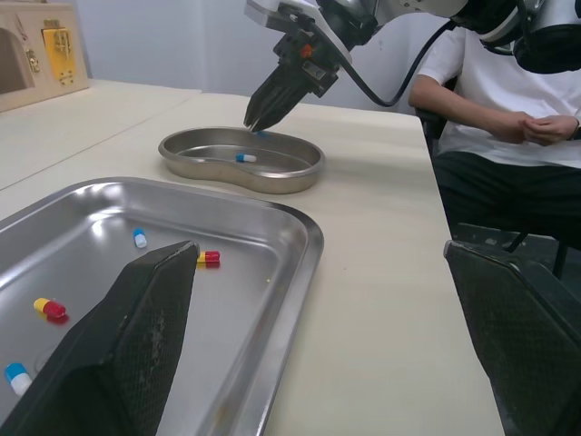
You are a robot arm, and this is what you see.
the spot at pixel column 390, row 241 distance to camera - 28.3 centimeters
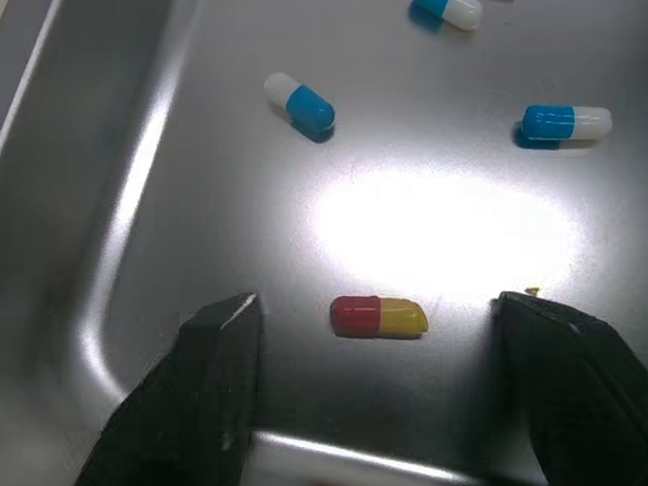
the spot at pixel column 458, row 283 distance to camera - 10.4 centimeters
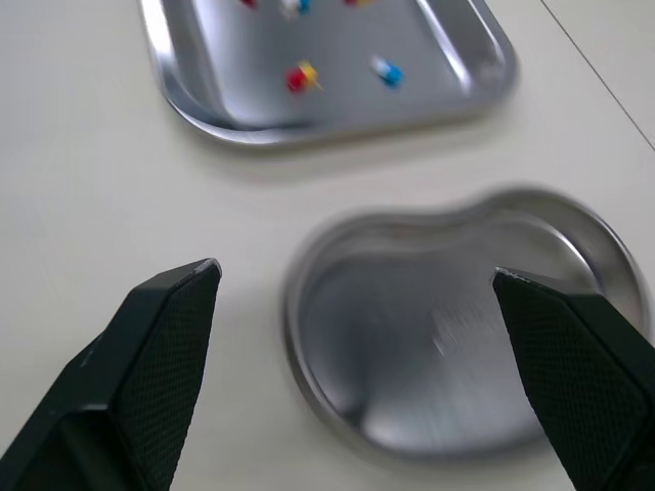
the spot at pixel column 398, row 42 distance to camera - 26.6 centimeters
